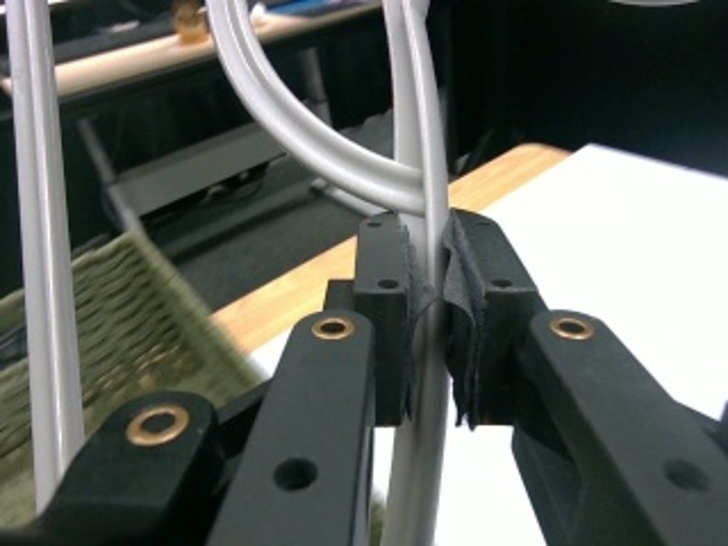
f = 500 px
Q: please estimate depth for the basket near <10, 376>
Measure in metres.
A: 0.352
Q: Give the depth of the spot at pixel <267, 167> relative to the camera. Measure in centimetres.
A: 236.7
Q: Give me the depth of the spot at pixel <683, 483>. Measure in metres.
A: 0.052
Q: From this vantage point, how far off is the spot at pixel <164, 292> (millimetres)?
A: 353
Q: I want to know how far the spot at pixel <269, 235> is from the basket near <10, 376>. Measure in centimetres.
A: 156.8
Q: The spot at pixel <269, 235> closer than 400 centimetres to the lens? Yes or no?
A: Yes
